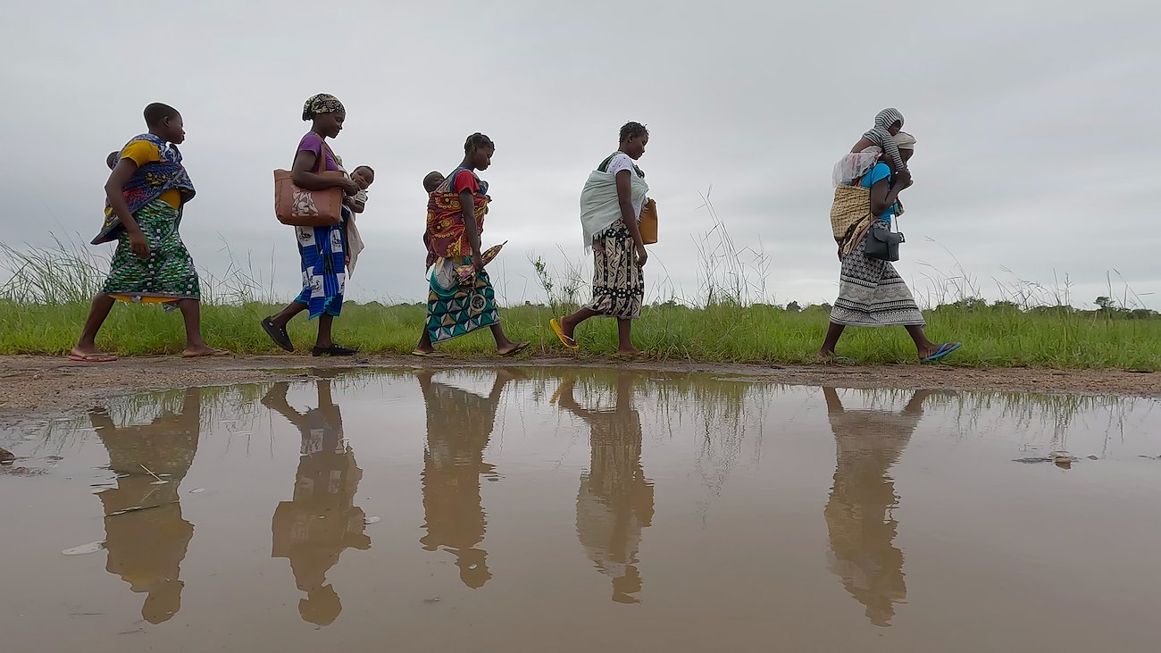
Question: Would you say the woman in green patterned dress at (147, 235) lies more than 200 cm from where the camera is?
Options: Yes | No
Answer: Yes

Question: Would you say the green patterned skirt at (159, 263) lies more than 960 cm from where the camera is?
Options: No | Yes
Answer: No

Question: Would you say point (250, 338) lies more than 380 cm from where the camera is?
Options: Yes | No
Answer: Yes

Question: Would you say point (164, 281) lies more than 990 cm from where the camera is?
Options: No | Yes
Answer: No

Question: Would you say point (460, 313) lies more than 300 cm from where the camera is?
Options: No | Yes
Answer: Yes

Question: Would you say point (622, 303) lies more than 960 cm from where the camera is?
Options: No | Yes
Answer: No

